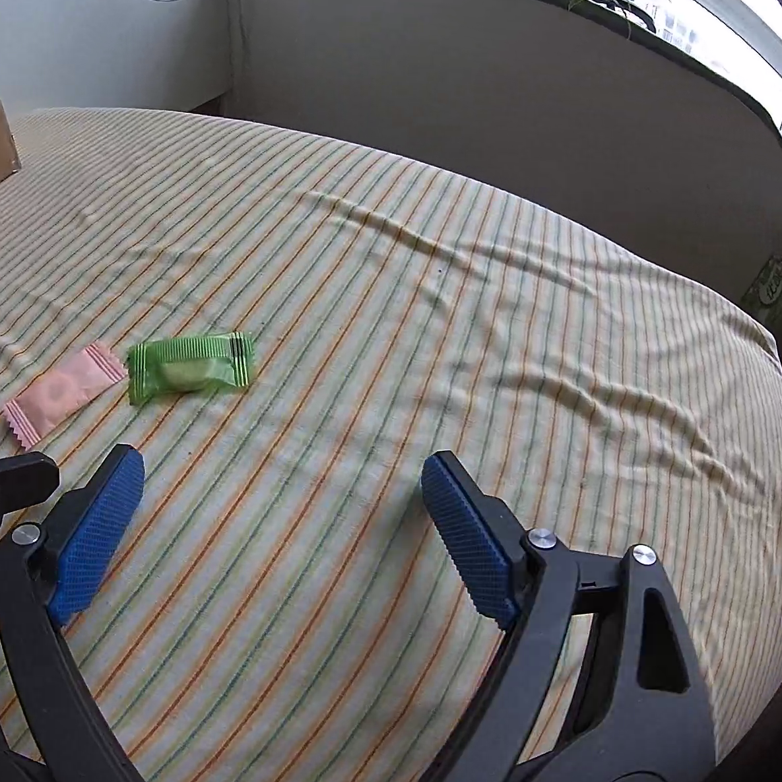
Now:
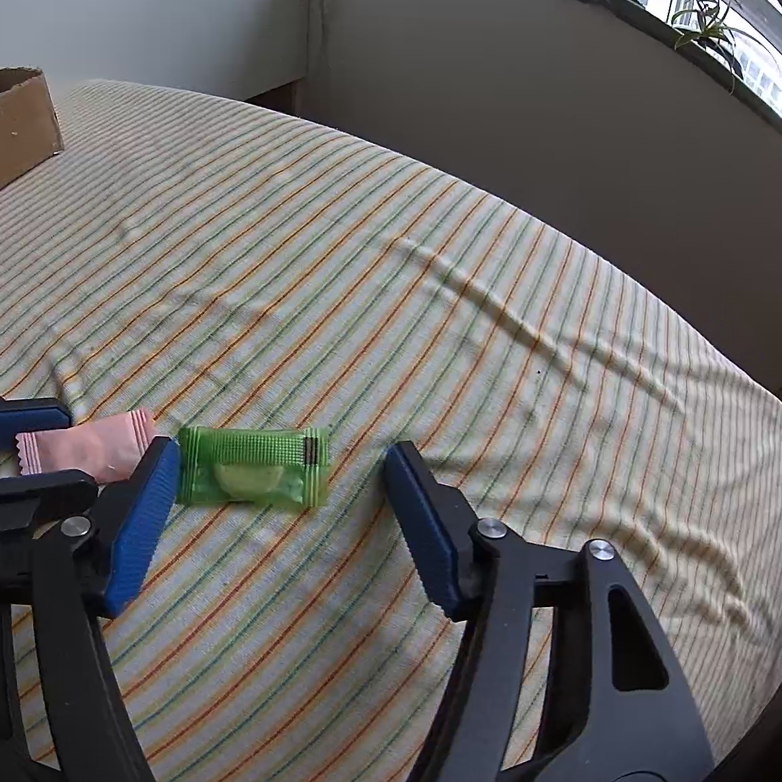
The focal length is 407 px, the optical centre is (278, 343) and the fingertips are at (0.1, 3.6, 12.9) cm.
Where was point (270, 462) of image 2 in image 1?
[205, 356]
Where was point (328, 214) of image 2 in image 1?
[249, 182]
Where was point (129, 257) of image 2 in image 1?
[90, 234]
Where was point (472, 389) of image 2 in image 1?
[380, 285]
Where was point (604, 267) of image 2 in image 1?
[500, 195]
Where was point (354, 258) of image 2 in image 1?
[271, 209]
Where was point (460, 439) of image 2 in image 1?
[375, 321]
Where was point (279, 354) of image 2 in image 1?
[216, 280]
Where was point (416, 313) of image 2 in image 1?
[326, 240]
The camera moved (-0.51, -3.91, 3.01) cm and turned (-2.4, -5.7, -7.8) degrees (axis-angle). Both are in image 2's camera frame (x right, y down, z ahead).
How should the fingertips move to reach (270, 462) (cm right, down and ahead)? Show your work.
Match in image 1: (205, 356)
Lens distortion: small
Corrected for the turn = (205, 356) rotated by (2.4, 5.7, 7.8) degrees = (246, 332)
Disparity in y = 332 - 462 = -130 px
Pixels from centre = 332 - 343 = -11 px
Depth = (focal length * move down - pixels from centre * move ahead) / disparity = (407 * (-3.91) - (-11) * 3.01) / (-130) = (-1591.37 - (-33.11)) / (-130) = -1558.26 / (-130) = 12.0 cm
Right of the camera = (x - centre x) * depth / focal length = (270 - 278) * 12.0 / 407 = -0.2 cm
Down from the camera = (y - centre y) * depth / focal length = (462 - 343) * 12.0 / 407 = 3.5 cm
Offset = (right, down, depth) - fingertips = (-0.2, 3.5, 12.0) - (0.1, 3.6, 12.9) = (-0.3, -0.1, -0.9) cm
Would the fingertips close on that exact spot? yes
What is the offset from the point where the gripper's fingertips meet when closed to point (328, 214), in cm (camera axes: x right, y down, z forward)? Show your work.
Match in image 1: (249, 182)
Lens distortion: too large to triangulate
Depth ~ 17.9 cm
Right of the camera ~ 2.3 cm
Down from the camera ~ -5.9 cm
Offset = (right, down, depth) - fingertips = (2.3, -5.9, 17.9) - (0.1, 3.6, 12.9) = (2.2, -9.5, 5.0) cm
Would the fingertips close on that exact spot? no
